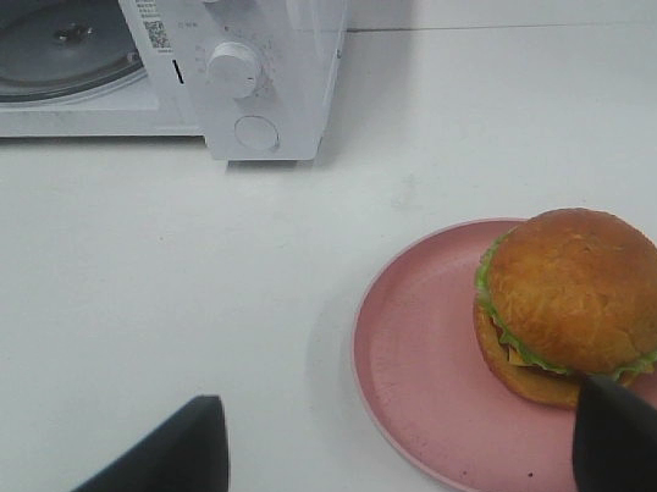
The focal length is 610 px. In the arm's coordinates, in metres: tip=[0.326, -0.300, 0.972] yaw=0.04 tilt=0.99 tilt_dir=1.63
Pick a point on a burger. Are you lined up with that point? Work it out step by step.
Burger: at (574, 300)
Where the gripper would land if lowered straight down: below the picture
Error right in the picture ≈ 0.097 m
Error up in the picture ≈ 0.129 m
Picture right, in the arm's axes = (cos(yaw), sin(yaw)) = (cos(0.04), sin(0.04)) = (0.999, 0.040)
Picture up, in the arm's axes = (-sin(yaw), cos(yaw)) = (-0.040, 0.999)
Move = error right × picture right + error up × picture up = 0.097 × (0.999, 0.040) + 0.129 × (-0.040, 0.999) = (0.092, 0.133) m
Goal = tip + move = (0.326, -0.300) + (0.092, 0.133) = (0.418, -0.167) m
Distance to move = √(0.092² + 0.133²) = 0.162 m
Lined up (within 0.02 m)? 0.162 ≥ 0.02, so no
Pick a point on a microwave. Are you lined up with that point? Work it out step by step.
Microwave: at (263, 72)
Where the gripper would land if lowered straight down: below the picture
Error right in the picture ≈ -0.094 m
Error up in the picture ≈ 0.349 m
Picture right, in the arm's axes = (cos(yaw), sin(yaw)) = (cos(0.04), sin(0.04)) = (0.999, 0.040)
Picture up, in the arm's axes = (-sin(yaw), cos(yaw)) = (-0.040, 0.999)
Move = error right × picture right + error up × picture up = -0.094 × (0.999, 0.040) + 0.349 × (-0.040, 0.999) = (-0.108, 0.345) m
Goal = tip + move = (0.326, -0.300) + (-0.108, 0.345) = (0.218, 0.045) m
Distance to move = √((-0.108)² + 0.345²) = 0.362 m
Lined up (within 0.02 m)? 0.362 ≥ 0.02, so no
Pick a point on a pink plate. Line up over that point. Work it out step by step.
Pink plate: at (409, 354)
Where the gripper would land if lowered straight down: below the picture
Error right in the picture ≈ 0.012 m
Error up in the picture ≈ 0.150 m
Picture right, in the arm's axes = (cos(yaw), sin(yaw)) = (cos(0.04), sin(0.04)) = (0.999, 0.040)
Picture up, in the arm's axes = (-sin(yaw), cos(yaw)) = (-0.040, 0.999)
Move = error right × picture right + error up × picture up = 0.012 × (0.999, 0.040) + 0.150 × (-0.040, 0.999) = (0.006, 0.150) m
Goal = tip + move = (0.326, -0.300) + (0.006, 0.150) = (0.332, -0.150) m
Distance to move = √(0.006² + 0.150²) = 0.150 m
Lined up before moving (within 0.02 m)? 0.150 ≥ 0.02, so no
